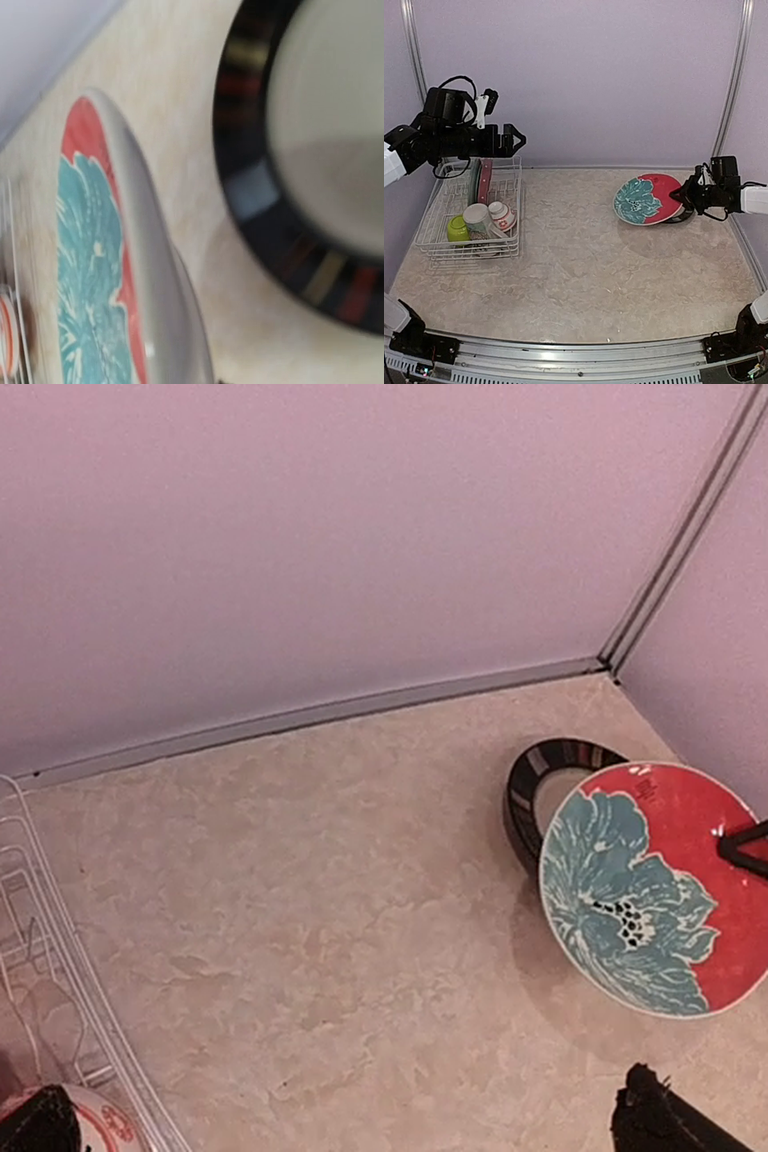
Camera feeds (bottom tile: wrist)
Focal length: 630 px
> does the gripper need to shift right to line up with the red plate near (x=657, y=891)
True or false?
true
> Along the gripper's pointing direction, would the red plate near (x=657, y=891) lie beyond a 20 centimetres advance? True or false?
true
